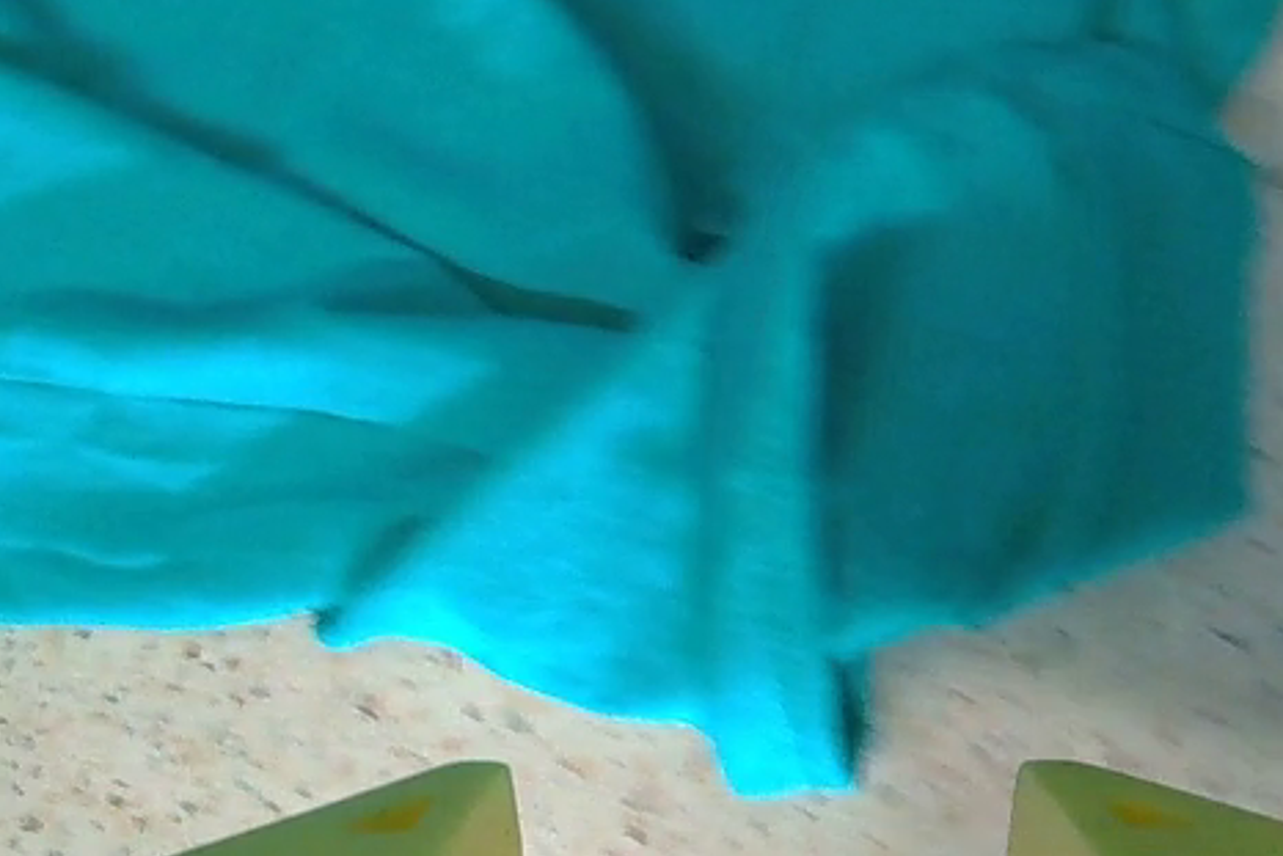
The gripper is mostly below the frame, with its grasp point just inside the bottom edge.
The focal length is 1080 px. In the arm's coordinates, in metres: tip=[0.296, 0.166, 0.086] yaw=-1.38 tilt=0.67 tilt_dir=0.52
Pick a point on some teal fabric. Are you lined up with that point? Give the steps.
Teal fabric: pixel (618, 224)
Going straight down, the gripper lands at: (884, 720)
Gap right in the image ≈ -0.037 m
Gap up in the image ≈ 0.076 m
Image right, in the arm's axes = (cos(yaw), sin(yaw)) = (cos(-1.38), sin(-1.38)) = (0.190, -0.982)
Image up, in the arm's axes = (-sin(yaw), cos(yaw)) = (0.982, 0.190)
Move = gap right · image right + gap up · image up = -0.037 · (0.190, -0.982) + 0.076 · (0.982, 0.190) = (0.068, 0.051) m
Goal = tip + move = (0.296, 0.166) + (0.068, 0.051) = (0.364, 0.217) m
Distance to move = √(0.068² + 0.051²) = 0.085 m
Lined up (within 0.02 m)? 0.085 ≥ 0.02, so no
